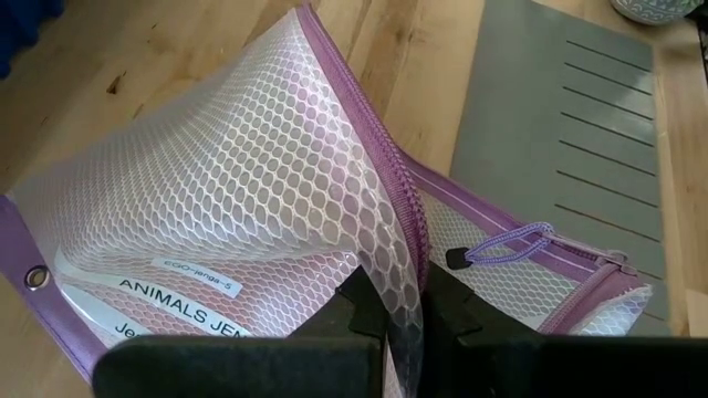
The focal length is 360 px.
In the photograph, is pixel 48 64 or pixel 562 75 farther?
pixel 562 75

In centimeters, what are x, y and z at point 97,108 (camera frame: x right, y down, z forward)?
(-19.0, -7.0, 26.0)

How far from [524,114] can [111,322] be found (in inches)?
13.45

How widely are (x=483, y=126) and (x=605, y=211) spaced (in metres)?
0.123

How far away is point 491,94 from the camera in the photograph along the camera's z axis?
32.5cm

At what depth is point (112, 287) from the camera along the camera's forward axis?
0.574ft

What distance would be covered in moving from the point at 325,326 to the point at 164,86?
0.281 metres

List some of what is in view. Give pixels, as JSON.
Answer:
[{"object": "bag", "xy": [181, 297]}]

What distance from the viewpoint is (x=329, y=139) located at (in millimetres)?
99

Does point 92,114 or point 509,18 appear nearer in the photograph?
point 92,114

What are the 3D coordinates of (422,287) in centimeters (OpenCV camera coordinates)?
(1.4, 1.8, 7.8)

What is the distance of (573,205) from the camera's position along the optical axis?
29.5 cm

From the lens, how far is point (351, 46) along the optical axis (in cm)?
31.9

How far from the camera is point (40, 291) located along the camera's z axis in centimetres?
19.2

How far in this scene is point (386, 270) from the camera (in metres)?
0.087

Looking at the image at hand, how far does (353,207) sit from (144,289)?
0.136m

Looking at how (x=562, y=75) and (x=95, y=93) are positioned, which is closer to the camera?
(x=95, y=93)

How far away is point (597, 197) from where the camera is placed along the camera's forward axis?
0.990 feet
